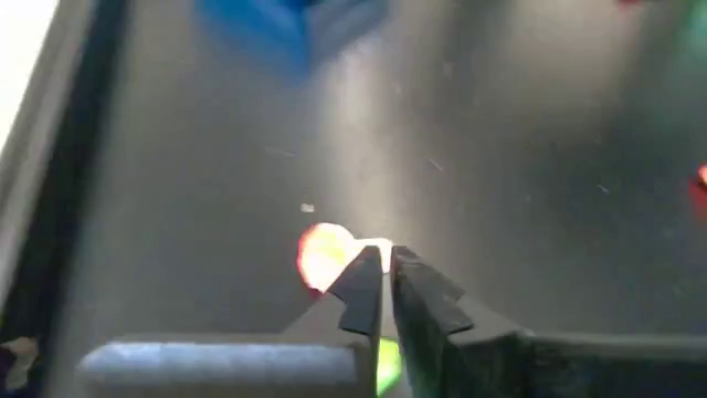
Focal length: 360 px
From the viewpoint of this shot, is pixel column 28, row 111 under 0.07 meters away? no
What's the distance to pixel column 440, row 290 from the camera position? Reply in plain English. In camera coordinates, pixel column 440, row 290 has a depth of 0.075 meters.
depth check: pixel column 75, row 380 vs pixel column 544, row 294, which is farther
Reply in plain English. In terms of distance to the camera, between pixel column 75, row 380 and pixel column 544, row 294 the larger belongs to pixel column 544, row 294.
What is the direct line distance between pixel column 440, row 290 and pixel column 28, row 111? Reply in plain English. A straight line from pixel column 440, row 290 to pixel column 28, row 111 would be 0.185 meters long.
Does pixel column 254, row 198 fall at a range of less than 0.08 meters from the camera? no
Give the depth of pixel column 265, row 195 relative to the camera. Reply in plain English. From where the picture was taken, pixel column 265, row 195 is about 0.156 meters away.
What is the Euclidean distance between pixel column 265, row 195 and pixel column 544, row 294? Reply in plain English. The straight-line distance between pixel column 265, row 195 and pixel column 544, row 294 is 0.125 meters.
